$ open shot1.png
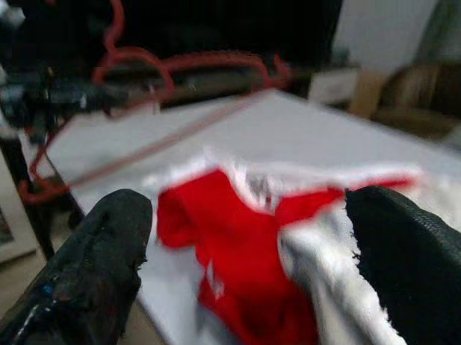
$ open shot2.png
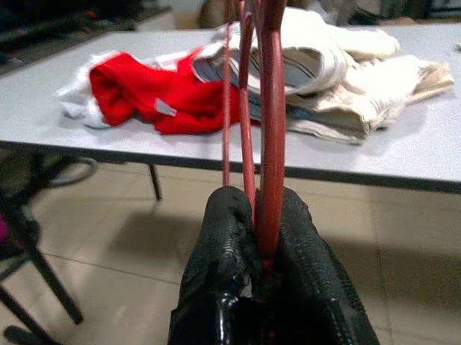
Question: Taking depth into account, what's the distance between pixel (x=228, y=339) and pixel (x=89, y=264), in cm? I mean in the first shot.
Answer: About 25.6 cm

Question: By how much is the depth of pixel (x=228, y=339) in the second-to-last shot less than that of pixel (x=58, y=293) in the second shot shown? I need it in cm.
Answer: 56.8 cm

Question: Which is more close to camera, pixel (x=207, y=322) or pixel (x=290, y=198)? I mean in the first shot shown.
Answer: Pixel (x=207, y=322)

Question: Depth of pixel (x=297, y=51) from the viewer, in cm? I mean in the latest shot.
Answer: About 30.2 cm

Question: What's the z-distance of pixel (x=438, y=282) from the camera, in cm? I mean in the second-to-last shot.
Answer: About 6.4 cm

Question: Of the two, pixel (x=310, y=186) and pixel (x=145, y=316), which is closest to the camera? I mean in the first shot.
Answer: Pixel (x=145, y=316)

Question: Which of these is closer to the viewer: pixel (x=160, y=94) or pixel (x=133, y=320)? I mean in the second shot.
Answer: Pixel (x=160, y=94)

